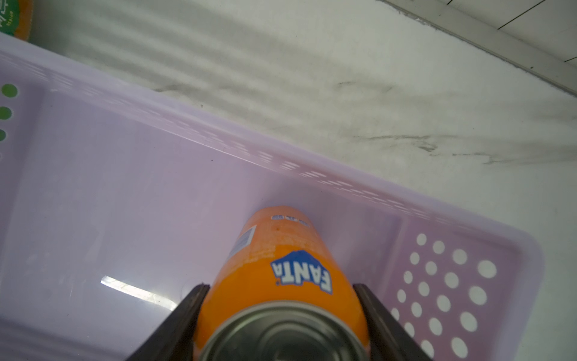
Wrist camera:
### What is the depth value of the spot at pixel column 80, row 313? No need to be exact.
164 millimeters

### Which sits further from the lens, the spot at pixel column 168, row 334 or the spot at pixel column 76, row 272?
the spot at pixel column 76, row 272

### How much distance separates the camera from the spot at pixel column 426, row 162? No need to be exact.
175 millimeters

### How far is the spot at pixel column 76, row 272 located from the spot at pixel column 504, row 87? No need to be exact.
388 millimeters

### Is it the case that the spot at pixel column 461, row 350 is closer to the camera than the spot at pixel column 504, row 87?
yes

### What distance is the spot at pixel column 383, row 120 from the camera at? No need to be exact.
171 millimeters

